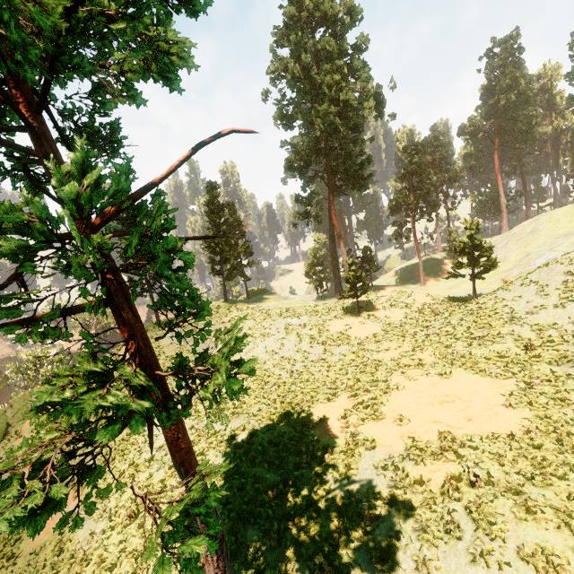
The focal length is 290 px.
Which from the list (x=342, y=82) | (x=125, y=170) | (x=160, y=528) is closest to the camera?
(x=160, y=528)

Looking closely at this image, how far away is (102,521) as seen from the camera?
1415 cm

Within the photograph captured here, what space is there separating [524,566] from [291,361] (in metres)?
19.6

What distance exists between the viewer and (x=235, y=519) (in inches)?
450

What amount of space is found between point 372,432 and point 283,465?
4322mm

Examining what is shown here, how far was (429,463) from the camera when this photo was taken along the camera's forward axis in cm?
1055

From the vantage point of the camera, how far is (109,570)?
1148 cm

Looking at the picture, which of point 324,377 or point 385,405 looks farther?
point 324,377

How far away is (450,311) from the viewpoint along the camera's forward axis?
23828 mm

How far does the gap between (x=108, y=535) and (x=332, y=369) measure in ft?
50.2

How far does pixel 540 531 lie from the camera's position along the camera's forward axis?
7.24m

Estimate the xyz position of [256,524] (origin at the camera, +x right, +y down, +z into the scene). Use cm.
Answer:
(-115, 906, 1096)

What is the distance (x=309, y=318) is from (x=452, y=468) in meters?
23.7

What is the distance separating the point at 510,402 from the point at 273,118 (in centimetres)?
3502

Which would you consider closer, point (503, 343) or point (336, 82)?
point (503, 343)

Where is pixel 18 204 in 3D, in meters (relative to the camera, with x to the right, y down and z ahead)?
(-3.08, -0.94, 3.29)

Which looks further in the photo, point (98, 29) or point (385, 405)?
point (385, 405)

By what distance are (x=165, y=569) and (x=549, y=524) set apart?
33.0ft

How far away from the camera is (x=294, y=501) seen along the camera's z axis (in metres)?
11.3

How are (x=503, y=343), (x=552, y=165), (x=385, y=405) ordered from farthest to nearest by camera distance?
(x=552, y=165)
(x=503, y=343)
(x=385, y=405)

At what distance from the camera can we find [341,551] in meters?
9.05

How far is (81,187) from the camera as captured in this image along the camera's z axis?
7.47 feet

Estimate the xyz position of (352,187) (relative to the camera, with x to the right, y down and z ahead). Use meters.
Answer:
(9.01, -13.73, 39.75)
